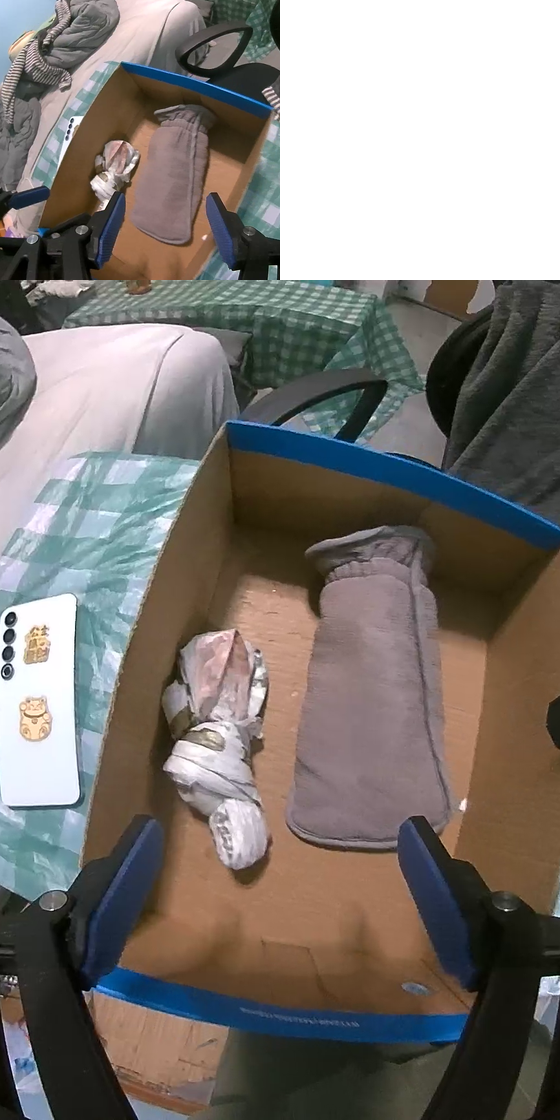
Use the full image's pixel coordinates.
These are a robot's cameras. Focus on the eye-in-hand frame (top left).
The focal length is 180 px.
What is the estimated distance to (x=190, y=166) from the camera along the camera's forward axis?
234 mm

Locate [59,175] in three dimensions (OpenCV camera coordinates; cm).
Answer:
(-12.6, 5.2, 24.7)

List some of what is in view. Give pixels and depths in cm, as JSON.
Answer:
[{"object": "grey fleece mitten", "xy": [175, 179], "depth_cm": 23.2}]

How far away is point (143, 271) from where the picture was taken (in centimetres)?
24.6

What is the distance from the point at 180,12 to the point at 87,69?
0.621 meters

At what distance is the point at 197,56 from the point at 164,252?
1.181m

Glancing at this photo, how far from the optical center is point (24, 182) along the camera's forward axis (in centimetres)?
84.1

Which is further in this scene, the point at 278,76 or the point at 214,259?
the point at 278,76

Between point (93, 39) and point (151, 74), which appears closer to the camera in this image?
point (151, 74)

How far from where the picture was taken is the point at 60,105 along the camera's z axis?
0.898 meters

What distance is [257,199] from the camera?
21.1cm

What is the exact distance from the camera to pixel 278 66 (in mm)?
885

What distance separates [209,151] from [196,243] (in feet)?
0.489

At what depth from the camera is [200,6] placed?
1003mm

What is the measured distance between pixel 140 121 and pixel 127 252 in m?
0.247

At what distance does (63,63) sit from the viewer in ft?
2.919

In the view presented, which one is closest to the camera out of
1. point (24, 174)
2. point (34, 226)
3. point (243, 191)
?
point (243, 191)

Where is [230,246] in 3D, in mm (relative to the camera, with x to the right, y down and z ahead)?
(40, 48, 61)
